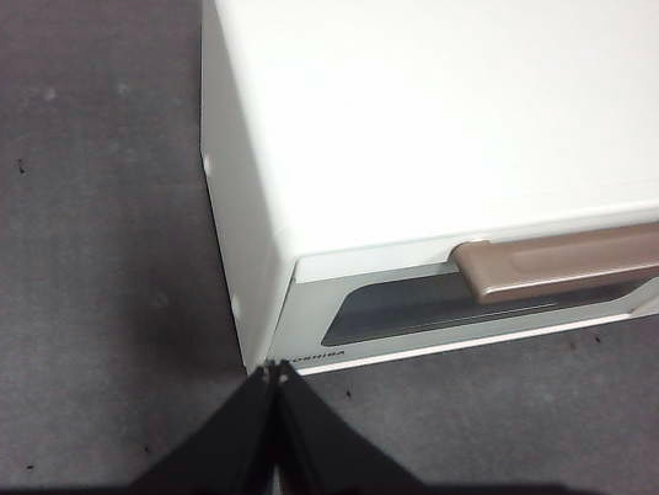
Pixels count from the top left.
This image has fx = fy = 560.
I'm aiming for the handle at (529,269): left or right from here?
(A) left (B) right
(B) right

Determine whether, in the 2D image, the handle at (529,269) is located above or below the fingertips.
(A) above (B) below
(A) above

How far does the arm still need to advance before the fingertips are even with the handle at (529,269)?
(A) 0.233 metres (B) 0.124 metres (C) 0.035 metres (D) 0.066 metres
(B) 0.124 metres

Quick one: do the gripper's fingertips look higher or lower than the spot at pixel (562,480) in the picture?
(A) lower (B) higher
(B) higher

